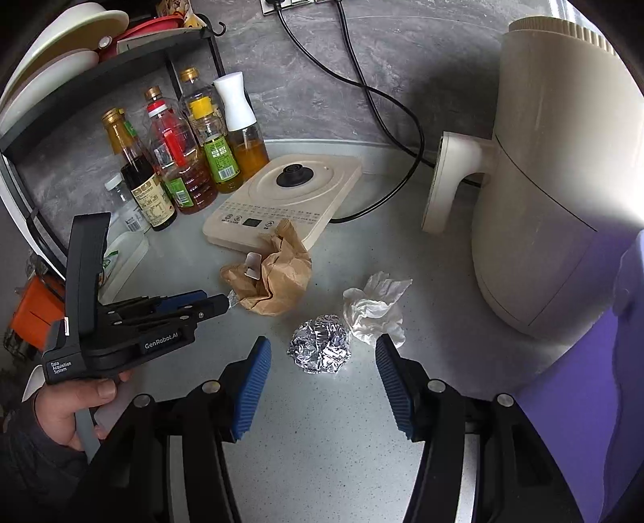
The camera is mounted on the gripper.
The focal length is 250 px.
- farther object (point (x=370, y=462) | point (x=192, y=351)): point (x=192, y=351)
- point (x=384, y=139) depth (from camera): 13.2 inches
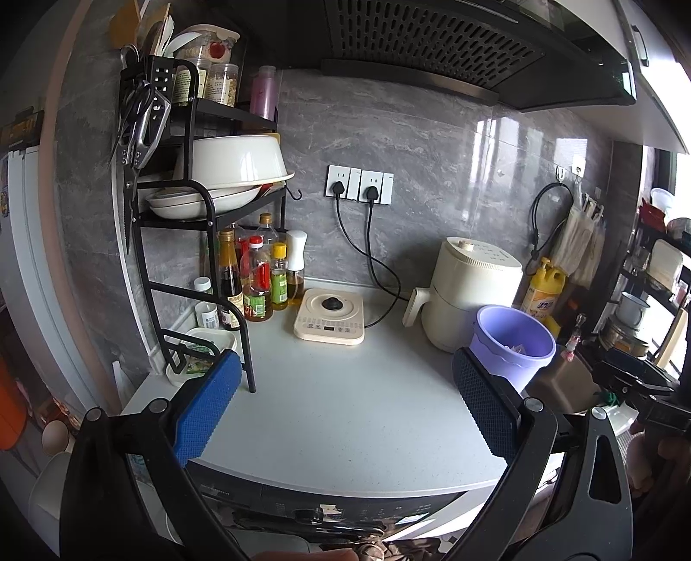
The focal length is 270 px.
- farther object (point (x=309, y=421) | point (x=275, y=468)): point (x=309, y=421)
- point (x=524, y=423) depth (from camera): 2.4 inches
